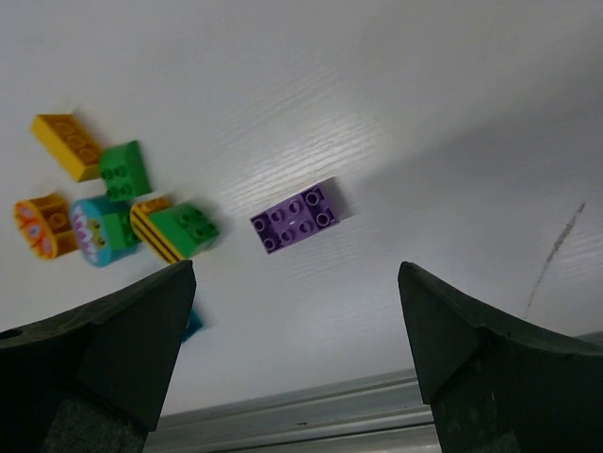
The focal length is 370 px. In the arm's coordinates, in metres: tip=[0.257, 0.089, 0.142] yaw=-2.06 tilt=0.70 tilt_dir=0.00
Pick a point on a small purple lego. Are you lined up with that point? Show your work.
Small purple lego: at (298, 217)
Spot straight below the gripper: (368, 206)
Gap right in the image ≈ -0.047 m
Gap up in the image ≈ -0.008 m
Image right, in the arm's axes = (cos(yaw), sin(yaw)) = (cos(-2.06), sin(-2.06)) = (-0.470, -0.883)
Image up, in the arm's axes = (-sin(yaw), cos(yaw)) = (0.883, -0.470)
Move = gap right × image right + gap up × image up = -0.047 × (-0.470, -0.883) + (-0.008) × (0.883, -0.470) = (0.015, 0.045) m
Target = tip + move = (0.257, 0.089) + (0.015, 0.045) = (0.272, 0.134) m
Length of the move = √(0.015² + 0.045²) = 0.047 m
Lined up (within 0.02 m)? 0.047 ≥ 0.02, so no
